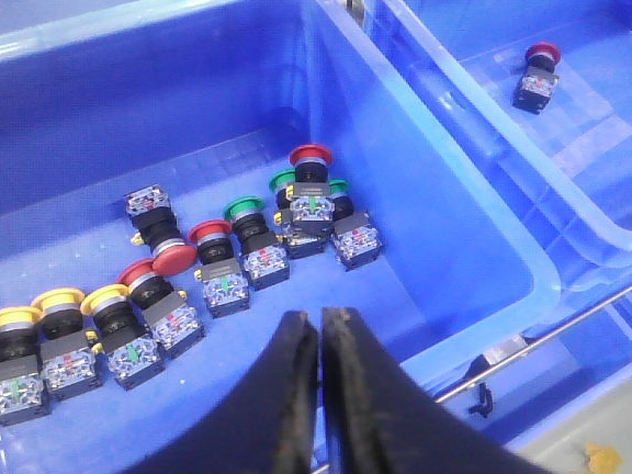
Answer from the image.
Is it pixel <551, 34> or pixel <68, 164> that's farther from the camera?
A) pixel <551, 34>
B) pixel <68, 164>
Answer:
A
Is it pixel <599, 469> or pixel <106, 128> that's farther from the camera?
A) pixel <106, 128>
B) pixel <599, 469>
Answer:
B
Give me the depth of pixel <69, 181>.
A) 19.0 inches
B) 40.0 inches
C) 177.3 inches
D) 84.2 inches
Answer:
A
Measure the straight-line distance from pixel <68, 164> to pixel <142, 130>.
A) 9.6 inches
B) 2.7 inches
C) 5.1 inches
Answer:
B
Pixel <142, 130> is how far from the camera?
A) 8.6 inches
B) 18.6 inches
Answer:
B
distance pixel <599, 469> and pixel <551, 34>
A) 35.8 inches
B) 10.2 inches
C) 19.2 inches
Answer:
A
